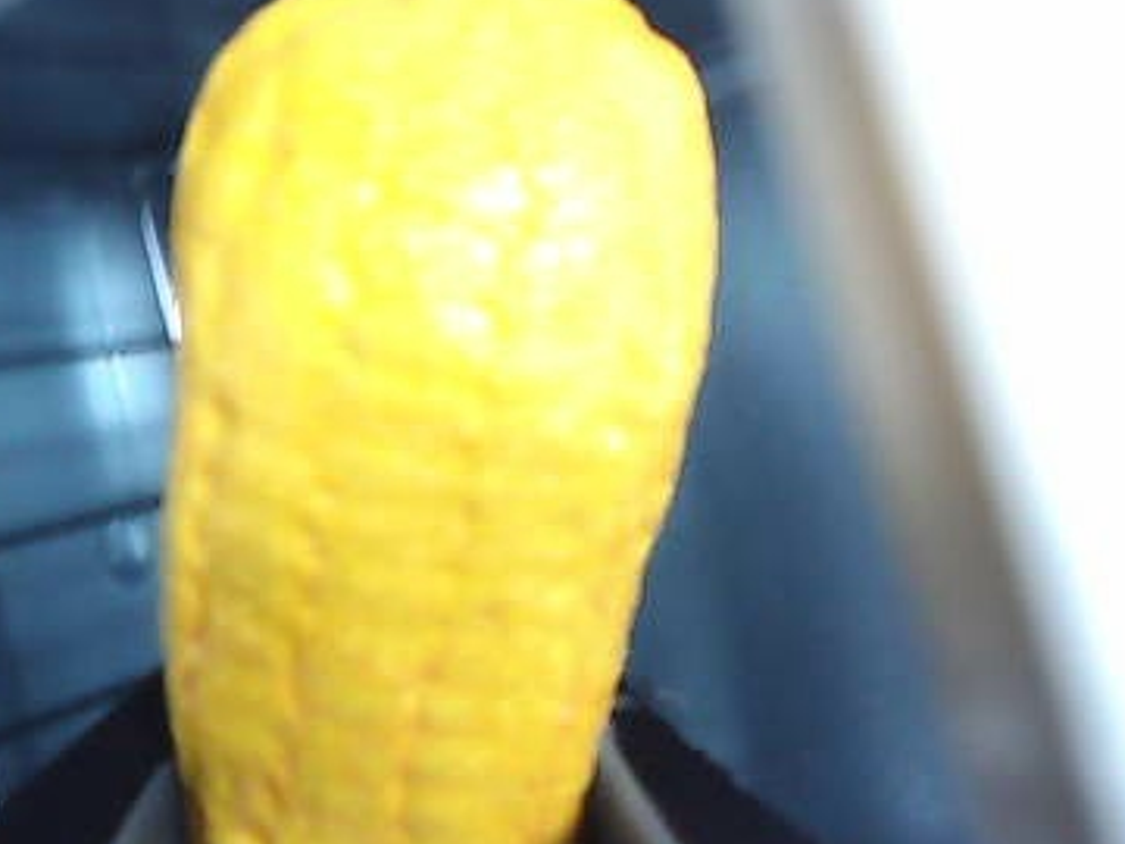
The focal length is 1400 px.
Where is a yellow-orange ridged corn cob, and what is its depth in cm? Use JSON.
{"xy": [445, 207], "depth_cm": 7.8}
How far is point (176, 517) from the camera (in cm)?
9.2
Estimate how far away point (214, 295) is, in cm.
8.4
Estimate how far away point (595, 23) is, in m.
0.085
